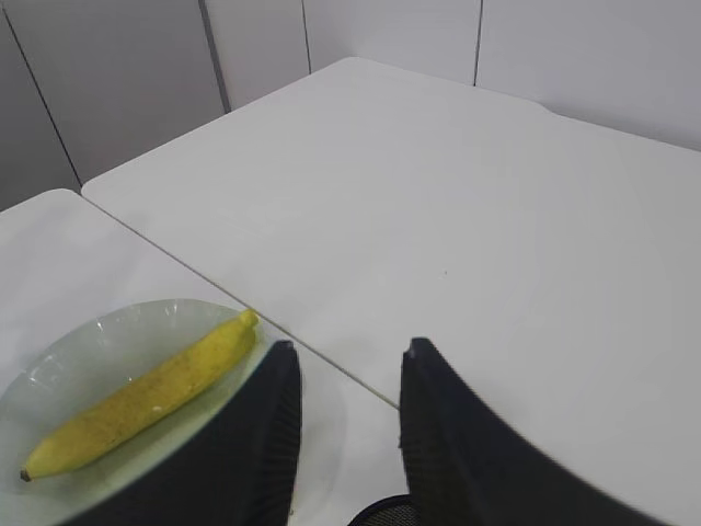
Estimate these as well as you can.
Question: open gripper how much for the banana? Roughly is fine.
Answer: Approx. 4cm

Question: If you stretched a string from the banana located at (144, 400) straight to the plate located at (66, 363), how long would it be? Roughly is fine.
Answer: Approx. 8cm

